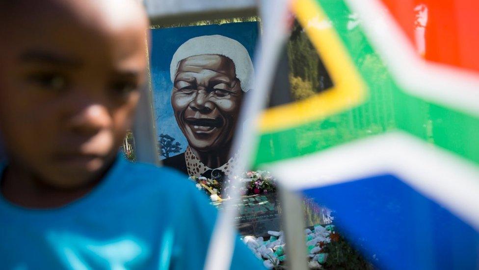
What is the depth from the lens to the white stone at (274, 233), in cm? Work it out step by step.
Opposite edges: (267, 233), (282, 234)
Actual size parallel to the image plane ≈ 13.9 cm
Apparent size = √((282 − 267)² + (234 − 233)²) = 15 px
Focal length ≈ 580 px
Distance from the camera = focal length × actual size ÷ apparent size = 580 × 13.9 ÷ 15 = 537.5 cm
